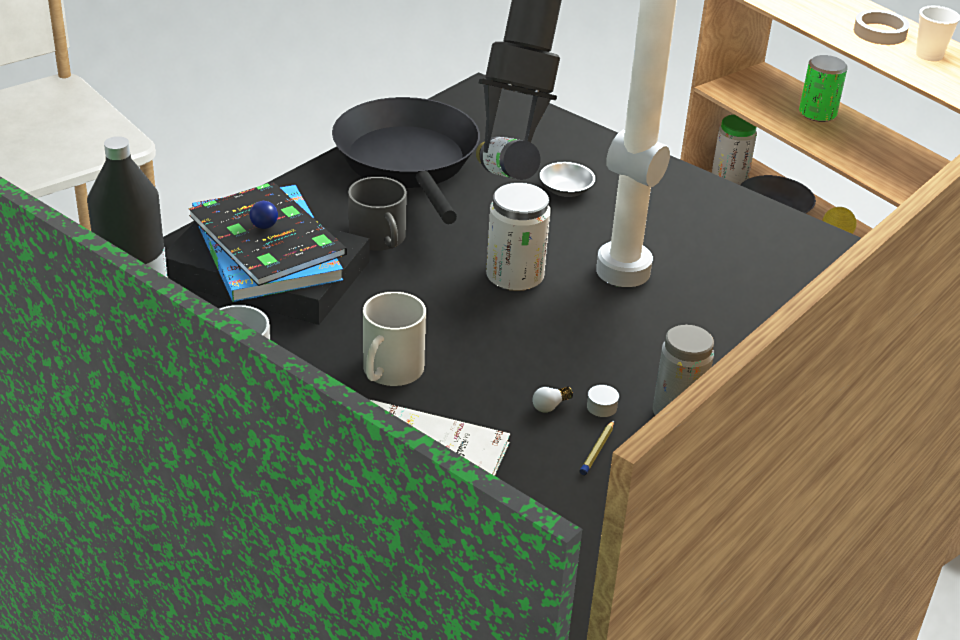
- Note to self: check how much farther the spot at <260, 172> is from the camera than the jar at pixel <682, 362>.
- Estimated 6.7 feet.
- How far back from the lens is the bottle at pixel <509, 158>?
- The depth is 5.4 feet.
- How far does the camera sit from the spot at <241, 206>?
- 6.9 feet from the camera.
